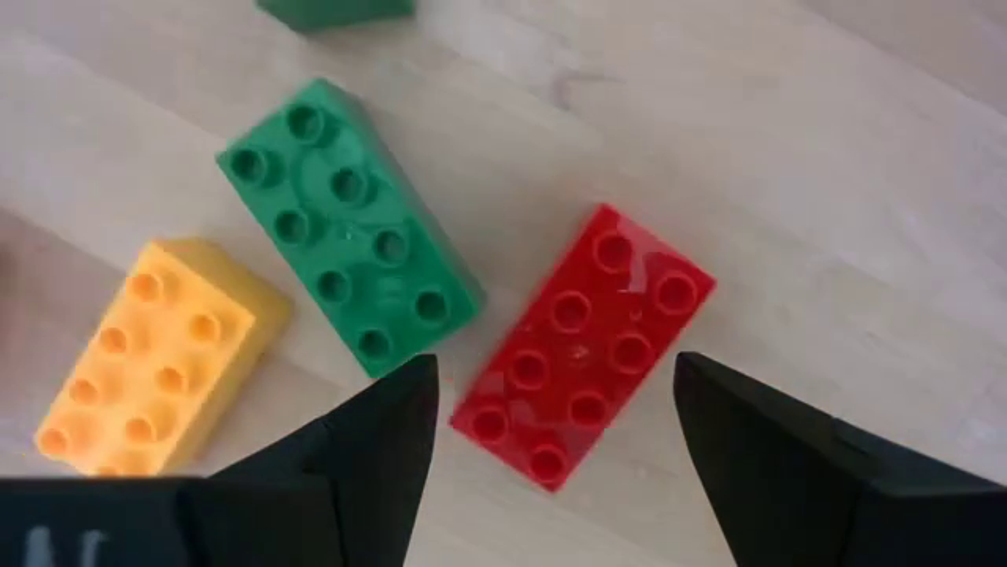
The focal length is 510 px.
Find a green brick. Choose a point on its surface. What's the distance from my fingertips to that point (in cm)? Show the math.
Where the fingertips would meet: at (556, 374), depth ≈ 10.9 cm
Green brick: at (348, 226), depth ≈ 11.2 cm
Ahead = object depth - fingertip depth = 11.2 - 10.9 = 0.3 cm
Right of the fingertips ≈ -4.5 cm
Down from the fingertips ≈ -3.2 cm
Total distance = sqrt(ahead^2 + right^2 + down^2) = sqrt(0.3^2 + (-4.5)^2 + (-3.2)^2) = 5.5 cm
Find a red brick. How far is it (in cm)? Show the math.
Position in the image: (586, 345)
Edges: (504, 461), (660, 240)
Size in the image = sqrt((660 - 504)^2 + (461 - 240)^2) = 271 px
Physical size ≈ 6.1 cm
Distance from the camera = focal length * physical size / size in the image = 510 * 6.1 / 271 = 11.5 cm
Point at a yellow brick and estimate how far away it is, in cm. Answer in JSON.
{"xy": [156, 356], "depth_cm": 11.9}
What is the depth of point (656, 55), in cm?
12.0
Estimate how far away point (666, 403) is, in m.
0.134
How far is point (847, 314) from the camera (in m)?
0.127
